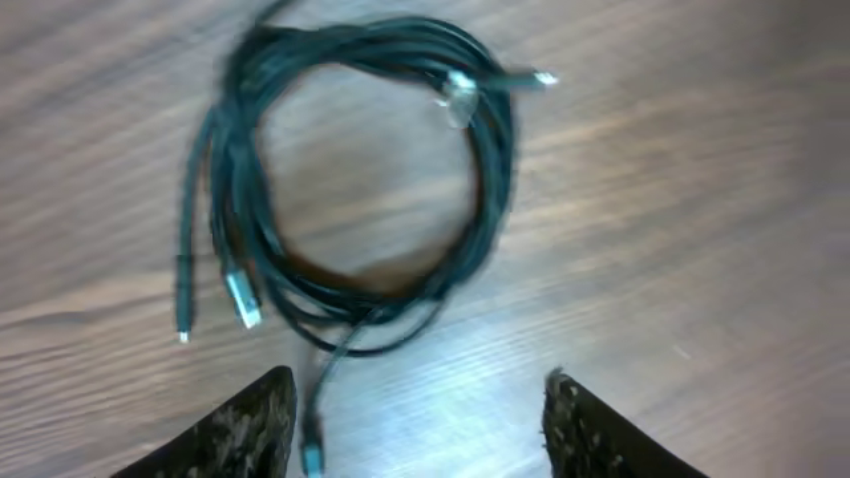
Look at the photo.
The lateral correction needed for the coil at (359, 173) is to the left.
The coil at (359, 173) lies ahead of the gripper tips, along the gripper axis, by 11.8 centimeters.
